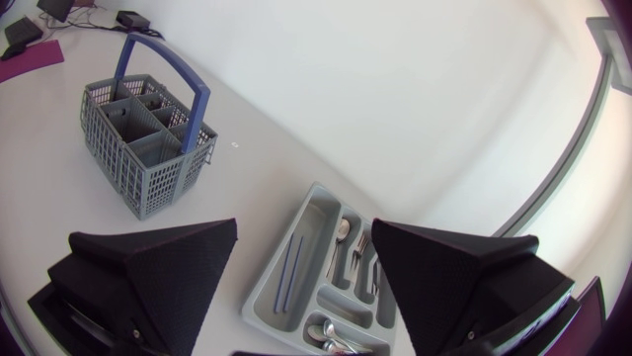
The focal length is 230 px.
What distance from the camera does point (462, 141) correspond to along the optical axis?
63.4cm

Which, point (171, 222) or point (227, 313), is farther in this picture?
point (171, 222)

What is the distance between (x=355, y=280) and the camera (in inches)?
17.09

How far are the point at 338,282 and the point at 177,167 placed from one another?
342mm

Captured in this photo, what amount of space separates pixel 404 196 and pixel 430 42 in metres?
0.548

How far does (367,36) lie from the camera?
612 mm

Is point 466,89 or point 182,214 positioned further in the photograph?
point 466,89

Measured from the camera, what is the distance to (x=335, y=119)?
742 millimetres

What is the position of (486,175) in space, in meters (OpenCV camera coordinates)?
(0.664, 0.033, 0.637)

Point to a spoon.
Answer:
(341, 232)

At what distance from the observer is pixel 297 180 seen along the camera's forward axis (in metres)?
0.604

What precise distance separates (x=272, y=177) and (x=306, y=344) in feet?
1.271

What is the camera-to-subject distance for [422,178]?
72.3 cm

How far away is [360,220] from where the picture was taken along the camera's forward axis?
1.720 feet

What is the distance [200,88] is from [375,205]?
0.707 meters

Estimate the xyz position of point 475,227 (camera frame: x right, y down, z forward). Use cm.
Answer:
(69.8, 25.3, 71.3)

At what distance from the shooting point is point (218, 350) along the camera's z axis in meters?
0.197

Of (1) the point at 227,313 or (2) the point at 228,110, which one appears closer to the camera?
(1) the point at 227,313
